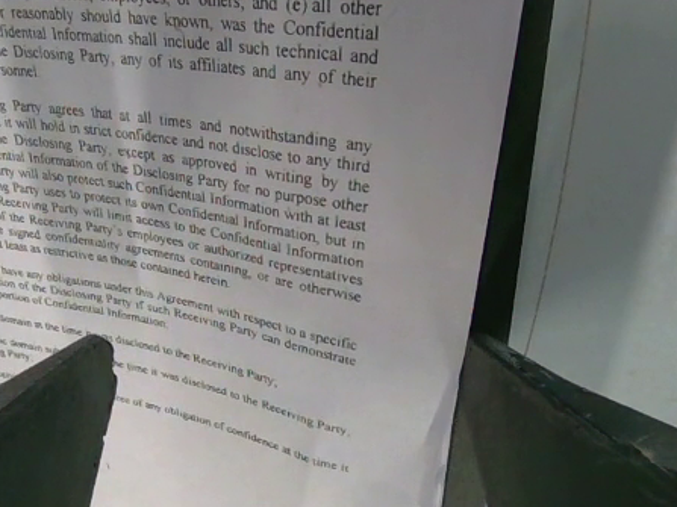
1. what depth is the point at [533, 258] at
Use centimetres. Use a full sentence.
Looking through the camera, the point at [533, 258] is about 13.4 cm away.
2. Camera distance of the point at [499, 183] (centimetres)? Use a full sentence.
From the viewpoint of this photo, the point at [499, 183] is 12.9 cm away.
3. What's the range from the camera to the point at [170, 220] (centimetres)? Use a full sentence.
In camera coordinates, the point at [170, 220] has a depth of 15.3 cm.
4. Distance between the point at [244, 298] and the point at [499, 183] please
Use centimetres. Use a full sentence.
The point at [499, 183] lies at a distance from the point at [244, 298] of about 6.5 cm.
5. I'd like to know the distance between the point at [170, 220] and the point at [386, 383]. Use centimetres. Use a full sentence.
Measured in 3D, the distance from the point at [170, 220] to the point at [386, 383] is 6.5 cm.
